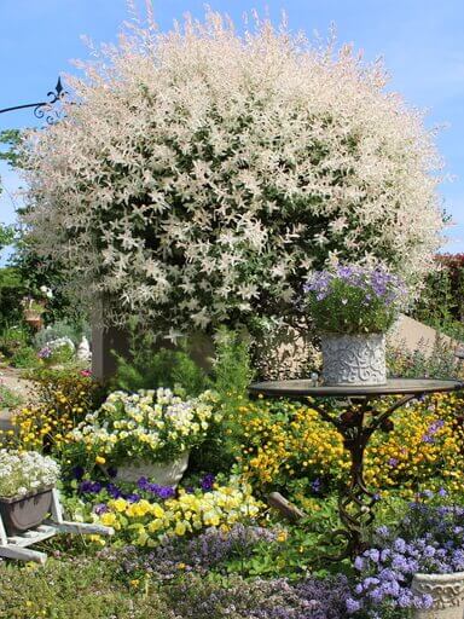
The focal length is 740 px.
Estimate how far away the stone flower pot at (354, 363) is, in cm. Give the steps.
Edges: (322, 360), (386, 360)
True span ≈ 28.6 cm
Apparent span = 386 - 322 = 64 px
Depth = focal length · true span / apparent span = 740 · 28.6 / 64 = 330.7 cm
